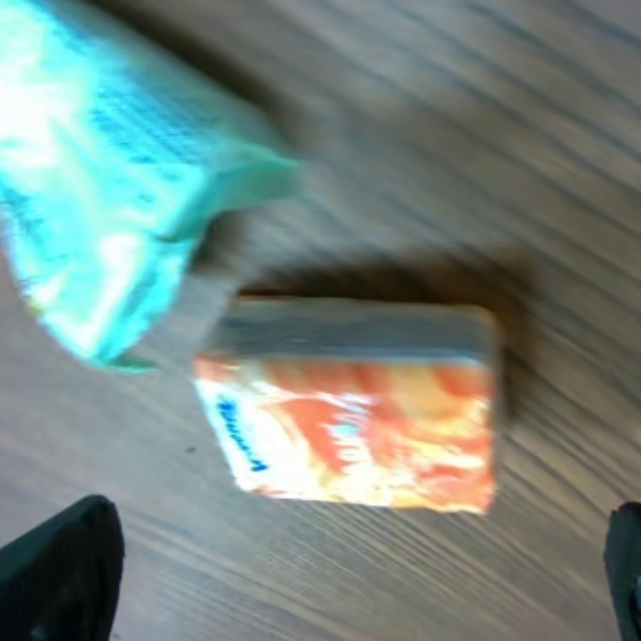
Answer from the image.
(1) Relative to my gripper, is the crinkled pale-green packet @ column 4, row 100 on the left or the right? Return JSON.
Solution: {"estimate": "left"}
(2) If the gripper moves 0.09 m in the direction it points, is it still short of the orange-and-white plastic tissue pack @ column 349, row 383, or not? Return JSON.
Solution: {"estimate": false}
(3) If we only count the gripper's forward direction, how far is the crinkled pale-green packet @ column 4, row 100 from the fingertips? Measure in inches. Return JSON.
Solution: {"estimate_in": 2}
